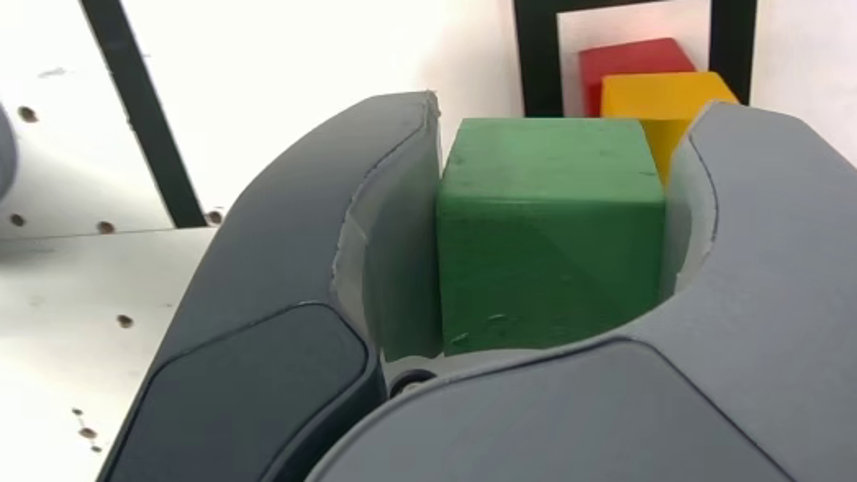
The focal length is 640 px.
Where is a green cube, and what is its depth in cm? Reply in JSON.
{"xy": [564, 222], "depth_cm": 11.1}
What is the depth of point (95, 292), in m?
0.368
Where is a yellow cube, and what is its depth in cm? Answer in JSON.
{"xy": [666, 100], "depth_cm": 21.3}
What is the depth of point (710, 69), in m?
0.271
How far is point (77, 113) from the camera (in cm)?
31.2
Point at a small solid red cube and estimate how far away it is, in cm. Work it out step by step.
Pixel: (659, 54)
Opposite edges: (581, 88), (676, 42)
Span in the image = sqrt((676 - 581)^2 + (88 - 42)^2) = 106 px
Real span: about 4.4 cm
Depth = focal length * real span / span in the image = 640 * 4.4 / 106 = 26.6 cm
